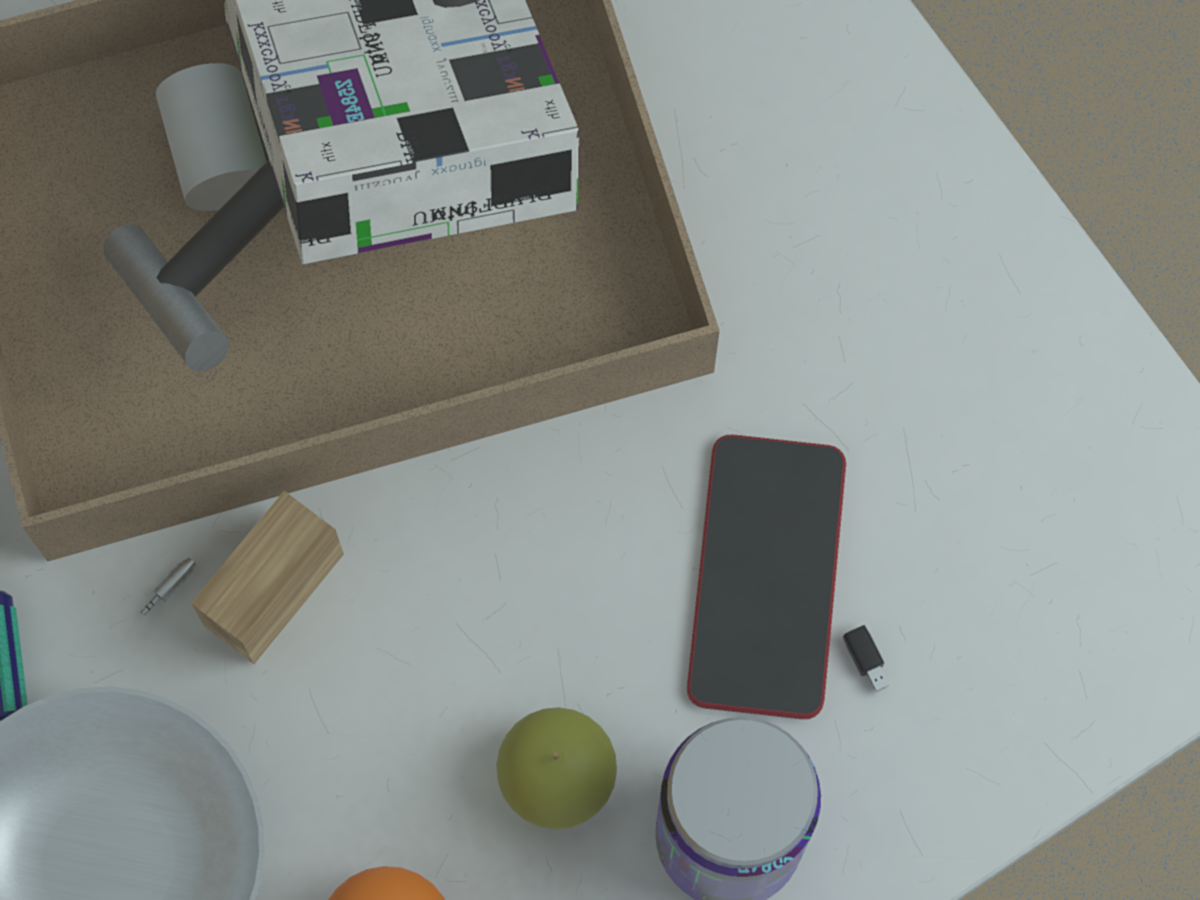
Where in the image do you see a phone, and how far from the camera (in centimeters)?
[767,577], 162.0 centimeters

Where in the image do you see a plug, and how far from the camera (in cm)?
(866,656), 160.2 cm

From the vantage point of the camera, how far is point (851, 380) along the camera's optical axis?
1663 mm

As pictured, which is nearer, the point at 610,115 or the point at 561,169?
the point at 561,169

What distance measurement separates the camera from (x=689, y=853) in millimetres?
1455

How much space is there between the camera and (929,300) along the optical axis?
1.678m

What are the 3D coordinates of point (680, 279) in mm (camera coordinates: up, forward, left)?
(99, 1660, -47)

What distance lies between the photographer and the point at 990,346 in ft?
5.477

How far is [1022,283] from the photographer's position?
66.17 inches

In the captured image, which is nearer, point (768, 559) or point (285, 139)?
point (285, 139)

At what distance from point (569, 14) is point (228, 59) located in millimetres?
208

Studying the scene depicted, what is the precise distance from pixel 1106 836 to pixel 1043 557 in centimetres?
82.9

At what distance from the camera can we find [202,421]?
165.1 cm

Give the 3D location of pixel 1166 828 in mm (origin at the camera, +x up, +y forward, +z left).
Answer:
(-319, 2402, -478)

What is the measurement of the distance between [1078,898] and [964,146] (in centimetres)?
89.7

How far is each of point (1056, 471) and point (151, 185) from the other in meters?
0.560

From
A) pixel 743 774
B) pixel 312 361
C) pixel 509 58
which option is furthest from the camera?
pixel 312 361

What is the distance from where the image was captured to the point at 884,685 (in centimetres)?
160.0

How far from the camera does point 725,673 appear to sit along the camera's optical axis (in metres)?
1.604
